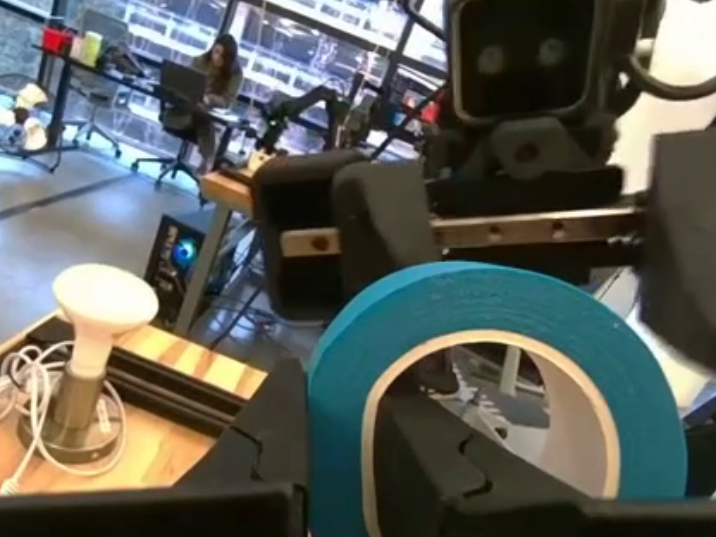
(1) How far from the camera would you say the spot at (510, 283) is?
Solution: The depth is 88 mm.
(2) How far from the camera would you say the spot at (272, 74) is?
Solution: The depth is 4230 mm.
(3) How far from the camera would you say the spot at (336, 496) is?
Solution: The depth is 86 mm.
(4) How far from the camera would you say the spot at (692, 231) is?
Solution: The depth is 145 mm.
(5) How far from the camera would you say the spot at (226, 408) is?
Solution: The depth is 653 mm.
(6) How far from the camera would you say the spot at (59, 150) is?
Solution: The depth is 3929 mm.
